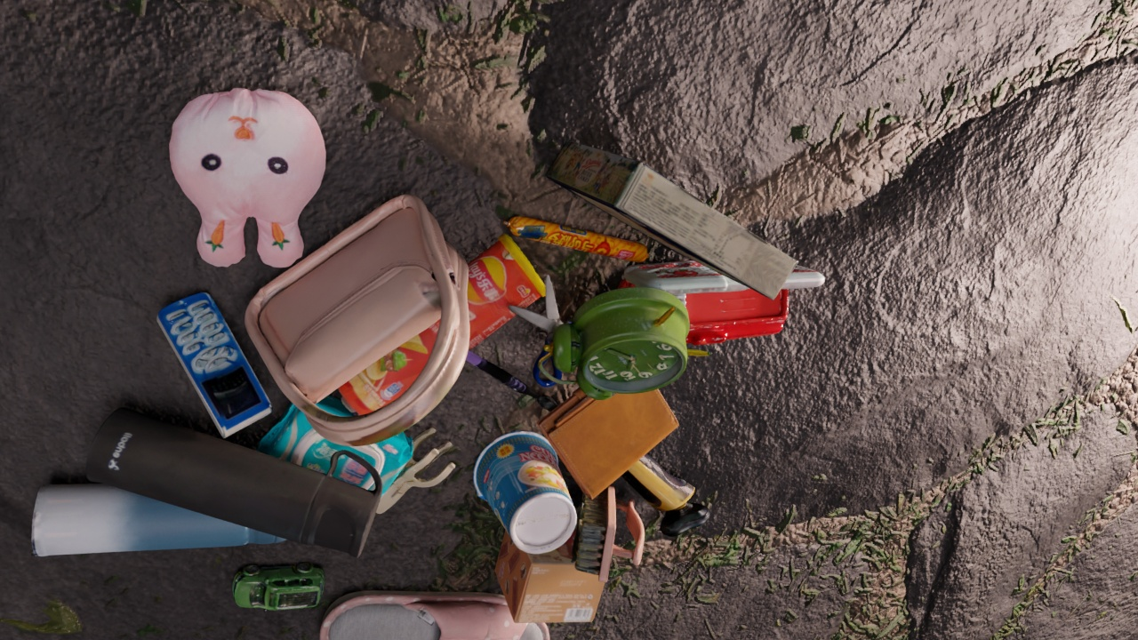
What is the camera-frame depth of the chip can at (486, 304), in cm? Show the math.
Edges: (342, 400), (528, 260)
Real size across the view ≈ 22.3 cm
Size in pixels = √((528 − 342)² + (400 − 260)²) = 233 px
Focal length ≈ 820 px
Distance = focal length × real size / size in pixels = 820 × 22.3 / 233 = 78.5 cm
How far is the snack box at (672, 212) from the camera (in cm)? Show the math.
Edges: (561, 152), (787, 280)
Real size across the view ≈ 23.9 cm
Size in pixels = √((787 − 561)² + (280 − 152)²) = 260 px
Distance = focal length × real size / size in pixels = 820 × 23.9 / 260 = 75.4 cm
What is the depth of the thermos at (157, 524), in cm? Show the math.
Edges: (33, 553), (284, 540)
Real size across the view ≈ 23.6 cm
Size in pixels = √((284 − 33)² + (553 − 540)²) = 251 px
Distance = focal length × real size / size in pixels = 820 × 23.6 / 251 = 77.1 cm
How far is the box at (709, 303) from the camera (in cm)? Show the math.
Edges: (621, 276), (821, 285)
Real size across the view ≈ 20.9 cm
Size in pixels = √((821 − 621)² + (285 − 276)²) = 200 px
Distance = focal length × real size / size in pixels = 820 × 20.9 / 200 = 85.7 cm
